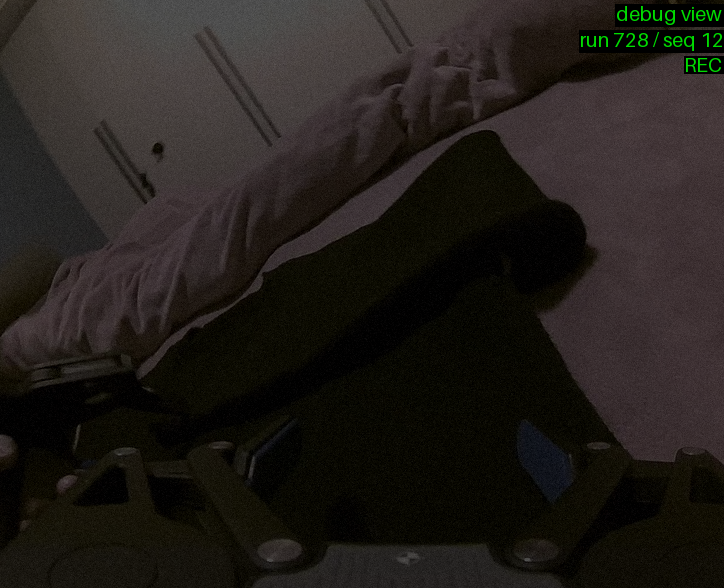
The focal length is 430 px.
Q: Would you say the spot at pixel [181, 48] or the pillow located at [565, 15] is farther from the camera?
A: The spot at pixel [181, 48].
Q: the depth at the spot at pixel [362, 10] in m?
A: Approximately 1.82 m.
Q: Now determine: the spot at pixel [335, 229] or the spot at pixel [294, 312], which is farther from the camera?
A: The spot at pixel [335, 229].
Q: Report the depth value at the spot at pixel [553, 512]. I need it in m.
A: Approximately 0.06 m.
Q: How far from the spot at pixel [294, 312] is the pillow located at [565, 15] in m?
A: Approximately 0.51 m.
